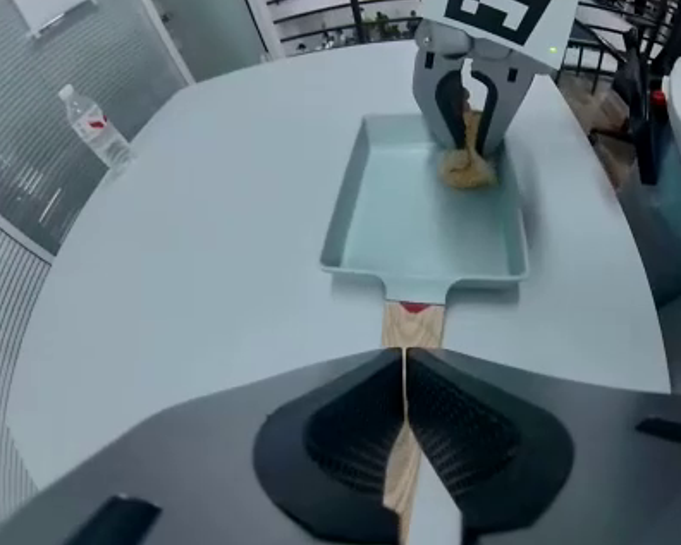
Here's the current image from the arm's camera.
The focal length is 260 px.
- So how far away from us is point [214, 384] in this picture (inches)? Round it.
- about 9 inches
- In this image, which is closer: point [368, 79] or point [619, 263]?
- point [619, 263]
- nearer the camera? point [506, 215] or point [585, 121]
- point [506, 215]
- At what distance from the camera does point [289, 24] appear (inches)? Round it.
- about 66 inches
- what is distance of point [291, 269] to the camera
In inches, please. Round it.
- about 10 inches
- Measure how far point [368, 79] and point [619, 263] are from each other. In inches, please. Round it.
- about 17 inches
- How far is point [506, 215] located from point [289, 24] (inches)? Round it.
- about 104 inches
